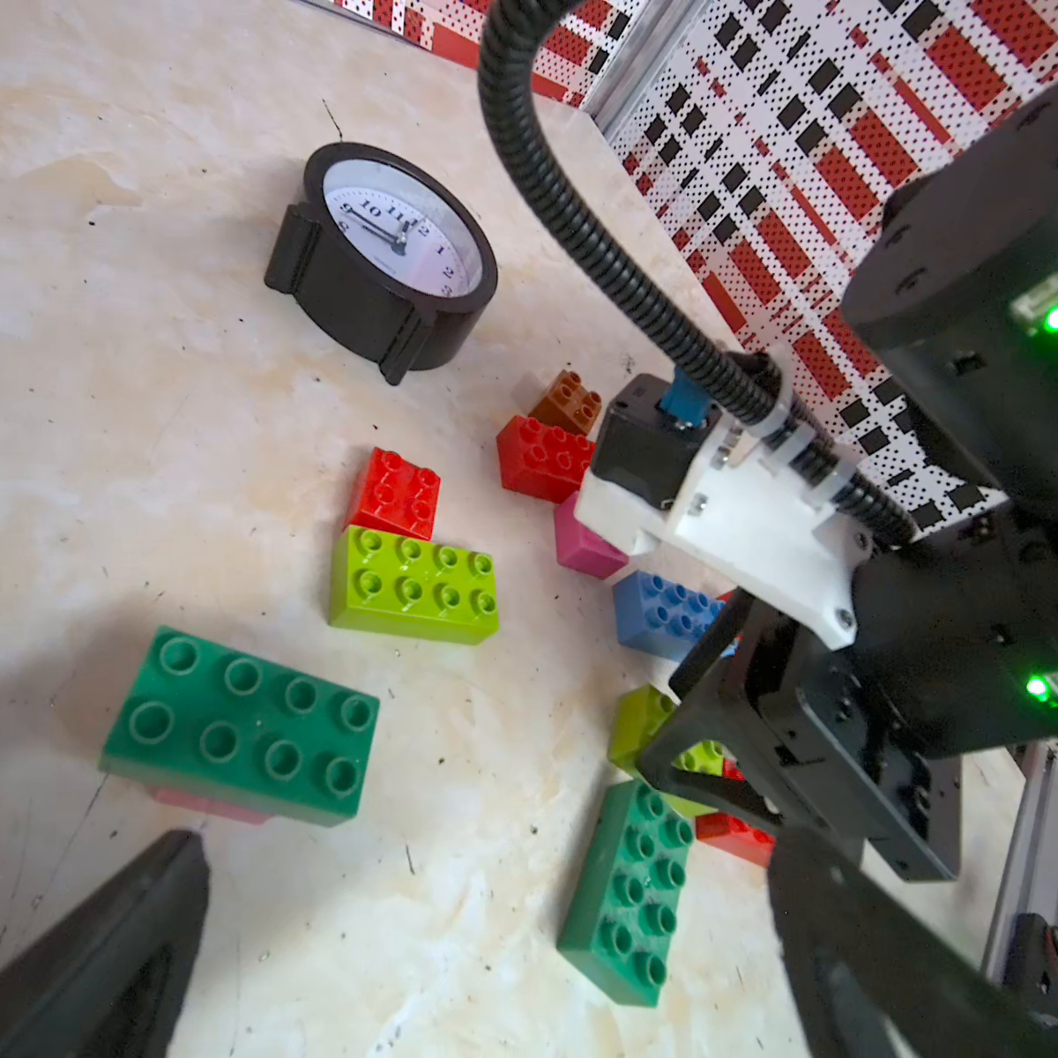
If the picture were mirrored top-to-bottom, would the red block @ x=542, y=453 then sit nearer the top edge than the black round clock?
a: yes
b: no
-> a
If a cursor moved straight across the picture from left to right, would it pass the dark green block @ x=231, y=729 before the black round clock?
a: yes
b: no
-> a
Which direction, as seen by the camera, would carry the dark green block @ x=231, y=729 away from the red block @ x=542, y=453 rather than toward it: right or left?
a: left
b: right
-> a
